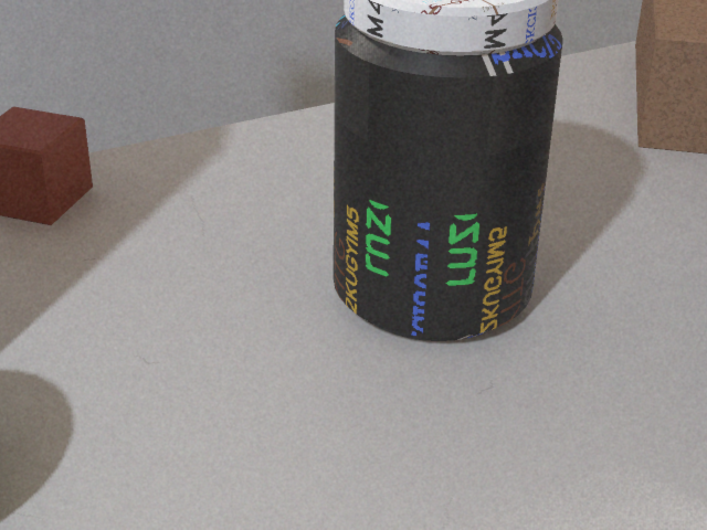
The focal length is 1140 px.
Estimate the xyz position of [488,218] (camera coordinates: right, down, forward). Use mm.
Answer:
(44, -15, 371)

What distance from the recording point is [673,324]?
41.3 cm

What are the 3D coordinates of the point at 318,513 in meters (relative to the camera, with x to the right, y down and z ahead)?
(-0.010, 0.072, 0.331)

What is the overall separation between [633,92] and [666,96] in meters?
0.070

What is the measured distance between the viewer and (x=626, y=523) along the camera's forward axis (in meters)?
0.329

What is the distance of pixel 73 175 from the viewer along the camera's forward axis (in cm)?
47.2

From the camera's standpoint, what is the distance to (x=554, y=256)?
0.450m

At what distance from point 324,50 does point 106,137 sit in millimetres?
160

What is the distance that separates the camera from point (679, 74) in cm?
50.8

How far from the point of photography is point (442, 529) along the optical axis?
326 millimetres

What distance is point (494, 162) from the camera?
360mm

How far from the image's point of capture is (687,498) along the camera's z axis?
338mm

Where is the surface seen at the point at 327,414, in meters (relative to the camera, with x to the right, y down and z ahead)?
(-0.008, 0.048, 0.368)

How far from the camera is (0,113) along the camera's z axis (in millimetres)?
698

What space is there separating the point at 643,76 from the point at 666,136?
0.128ft
